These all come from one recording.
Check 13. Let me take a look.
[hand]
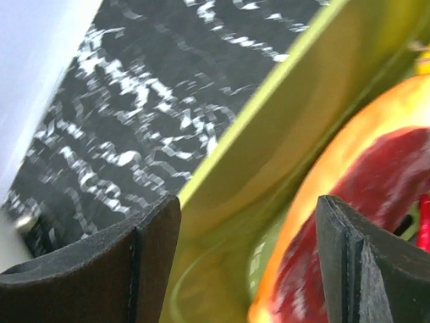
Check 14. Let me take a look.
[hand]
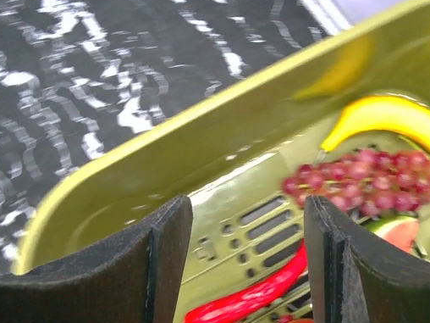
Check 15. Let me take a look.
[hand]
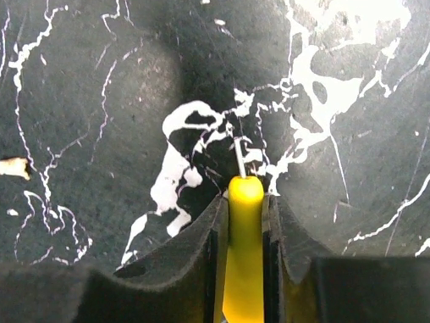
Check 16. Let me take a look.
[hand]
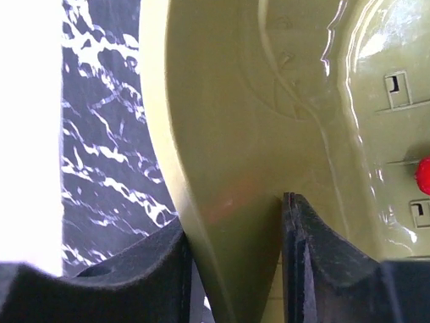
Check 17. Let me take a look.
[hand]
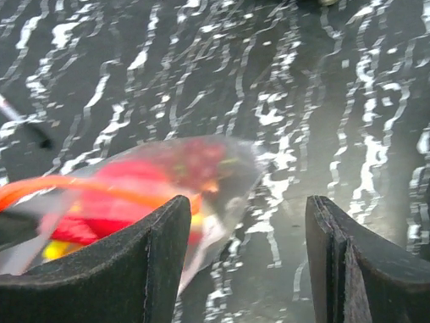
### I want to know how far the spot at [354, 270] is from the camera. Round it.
~7 centimeters.

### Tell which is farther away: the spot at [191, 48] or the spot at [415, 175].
The spot at [191, 48].

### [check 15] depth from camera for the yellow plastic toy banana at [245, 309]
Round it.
~14 centimeters.

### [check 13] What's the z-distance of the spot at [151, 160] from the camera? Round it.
~47 centimeters.

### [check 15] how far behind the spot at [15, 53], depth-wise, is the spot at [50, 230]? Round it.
~3 centimeters.

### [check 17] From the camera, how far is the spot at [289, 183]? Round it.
~41 centimeters.

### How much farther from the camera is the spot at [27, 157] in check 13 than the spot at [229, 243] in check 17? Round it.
19 centimeters.

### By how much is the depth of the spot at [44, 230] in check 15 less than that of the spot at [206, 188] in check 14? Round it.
20 centimeters.

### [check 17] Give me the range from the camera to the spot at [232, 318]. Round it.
~39 centimeters.

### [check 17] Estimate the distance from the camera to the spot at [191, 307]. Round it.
~41 centimeters.

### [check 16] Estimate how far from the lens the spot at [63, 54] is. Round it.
~37 centimeters.

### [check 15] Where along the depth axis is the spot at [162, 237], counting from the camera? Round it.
~16 centimeters.

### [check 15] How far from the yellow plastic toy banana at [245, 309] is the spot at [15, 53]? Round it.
~12 centimeters.

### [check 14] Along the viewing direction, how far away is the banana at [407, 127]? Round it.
~32 centimeters.

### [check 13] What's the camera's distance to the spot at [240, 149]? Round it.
~22 centimeters.

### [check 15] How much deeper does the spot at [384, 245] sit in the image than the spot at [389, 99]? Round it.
~3 centimeters.

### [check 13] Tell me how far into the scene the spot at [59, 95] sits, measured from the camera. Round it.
~57 centimeters.

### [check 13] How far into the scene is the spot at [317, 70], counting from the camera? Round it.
~21 centimeters.

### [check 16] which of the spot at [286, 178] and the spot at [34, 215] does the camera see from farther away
The spot at [34, 215].

